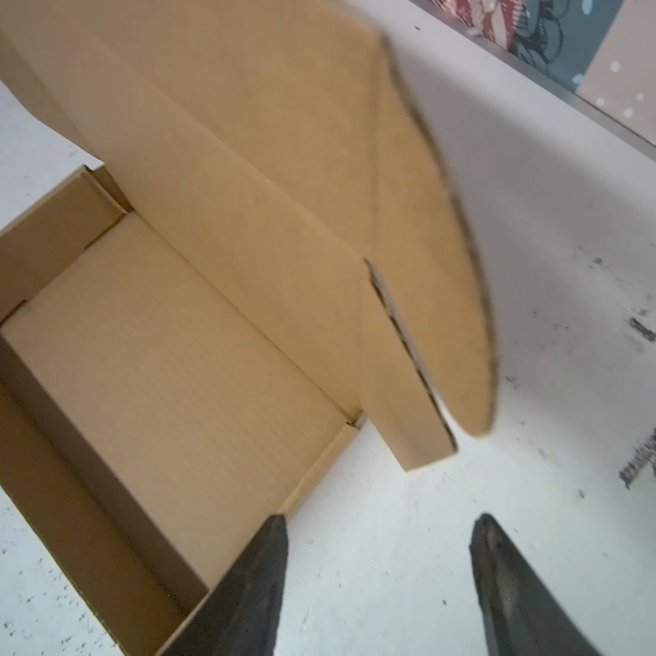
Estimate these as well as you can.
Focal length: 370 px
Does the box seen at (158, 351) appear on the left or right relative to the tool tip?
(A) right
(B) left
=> B
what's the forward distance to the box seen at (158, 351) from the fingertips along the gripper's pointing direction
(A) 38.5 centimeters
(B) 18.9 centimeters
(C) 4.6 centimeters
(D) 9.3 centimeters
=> B
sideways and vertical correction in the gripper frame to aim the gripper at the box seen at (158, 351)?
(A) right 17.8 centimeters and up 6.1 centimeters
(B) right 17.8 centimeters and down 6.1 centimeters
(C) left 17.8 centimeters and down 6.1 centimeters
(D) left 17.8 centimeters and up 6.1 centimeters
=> C
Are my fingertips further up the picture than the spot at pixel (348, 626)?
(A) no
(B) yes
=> B
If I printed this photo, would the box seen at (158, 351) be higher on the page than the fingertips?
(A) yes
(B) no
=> A
